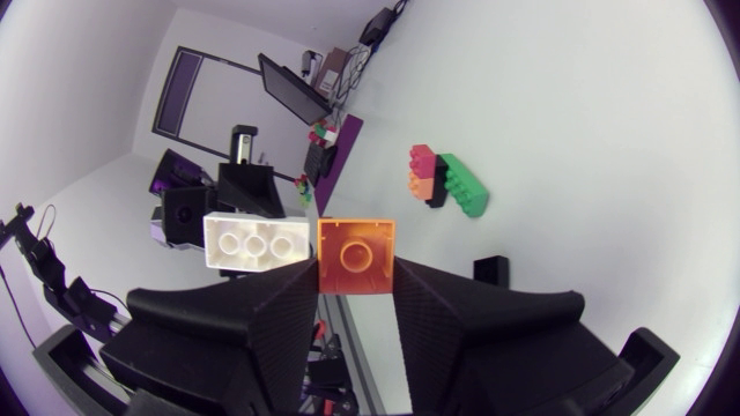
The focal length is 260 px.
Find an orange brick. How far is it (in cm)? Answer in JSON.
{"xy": [355, 238], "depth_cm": 10.0}
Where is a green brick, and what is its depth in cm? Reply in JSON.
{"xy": [464, 186], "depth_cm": 27.1}
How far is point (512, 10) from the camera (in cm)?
28.6
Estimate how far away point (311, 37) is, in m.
2.011
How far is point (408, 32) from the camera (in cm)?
67.9
